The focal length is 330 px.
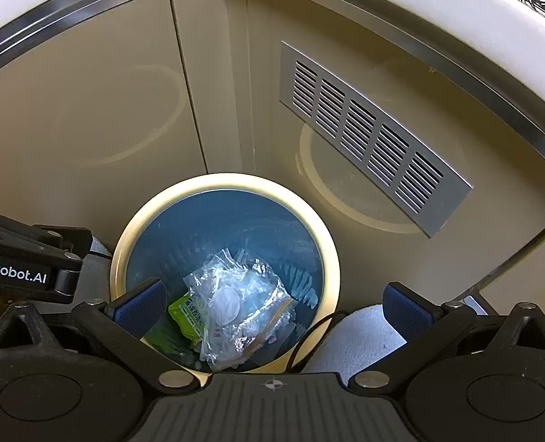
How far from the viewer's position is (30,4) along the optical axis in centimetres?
18.6

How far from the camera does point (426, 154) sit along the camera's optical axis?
23.5 centimetres

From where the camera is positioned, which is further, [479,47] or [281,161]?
[281,161]

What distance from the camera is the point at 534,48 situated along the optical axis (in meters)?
0.102

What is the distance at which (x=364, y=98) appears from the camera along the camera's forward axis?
0.257m

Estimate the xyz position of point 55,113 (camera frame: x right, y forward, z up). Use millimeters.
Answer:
(-240, 295, 116)

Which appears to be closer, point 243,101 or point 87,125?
point 87,125

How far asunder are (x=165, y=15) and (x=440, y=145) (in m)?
0.305

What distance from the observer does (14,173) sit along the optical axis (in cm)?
30.3

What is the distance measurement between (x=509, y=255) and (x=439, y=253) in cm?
7.9

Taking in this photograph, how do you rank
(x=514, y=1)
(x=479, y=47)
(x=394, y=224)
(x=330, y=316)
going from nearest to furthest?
(x=514, y=1), (x=479, y=47), (x=394, y=224), (x=330, y=316)

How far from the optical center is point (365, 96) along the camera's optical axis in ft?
0.835

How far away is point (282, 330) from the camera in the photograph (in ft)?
1.699

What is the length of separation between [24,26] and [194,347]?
0.553 m

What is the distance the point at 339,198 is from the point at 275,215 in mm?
113

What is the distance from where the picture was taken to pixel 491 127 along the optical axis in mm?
171

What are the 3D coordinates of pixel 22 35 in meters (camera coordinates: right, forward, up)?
(-0.237, 0.208, 0.170)

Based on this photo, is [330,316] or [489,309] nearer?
[489,309]

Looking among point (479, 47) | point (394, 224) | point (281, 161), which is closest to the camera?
point (479, 47)

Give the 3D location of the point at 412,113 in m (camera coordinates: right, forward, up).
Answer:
(0.105, 0.223, 0.080)

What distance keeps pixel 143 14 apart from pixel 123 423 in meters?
0.363

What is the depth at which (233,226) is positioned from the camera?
536mm

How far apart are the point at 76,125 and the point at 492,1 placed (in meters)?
0.400
